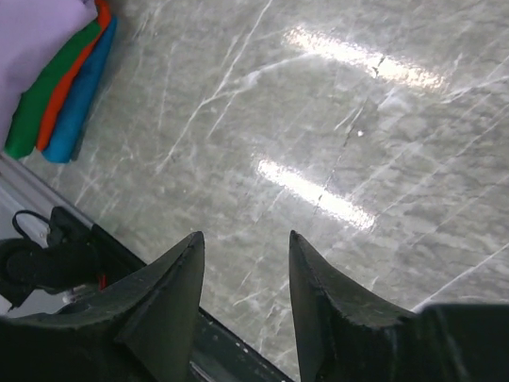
Project the fingertip-to-lavender cloth at (12, 18) vector onto the approach axis: how long is it, in millimeters? Digits only. 324
How far should you strafe to line up with the lavender cloth at (12, 18), in millimeters? left by 268
